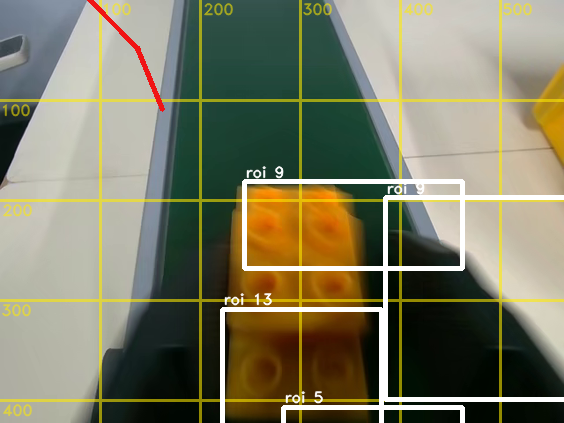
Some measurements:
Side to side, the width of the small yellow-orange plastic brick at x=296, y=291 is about 3.3 cm.
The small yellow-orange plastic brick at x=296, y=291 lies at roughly 8.3 cm from the camera.
